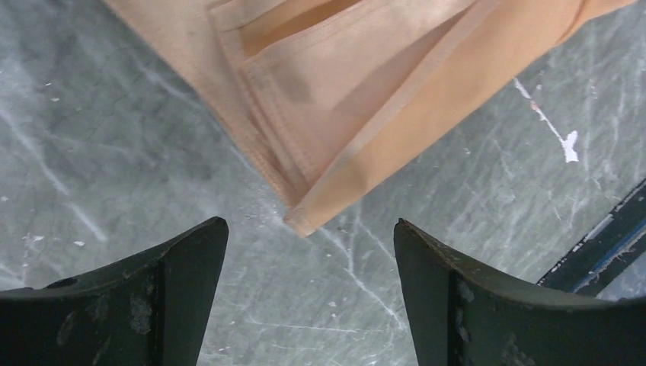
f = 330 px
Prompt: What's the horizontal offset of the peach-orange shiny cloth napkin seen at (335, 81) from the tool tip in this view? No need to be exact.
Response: The TCP must translate sideways to align with the peach-orange shiny cloth napkin, by 1cm to the right.

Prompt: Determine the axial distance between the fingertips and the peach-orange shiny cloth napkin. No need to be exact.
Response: For the fingertips to be even with the peach-orange shiny cloth napkin, the arm must advance 5cm.

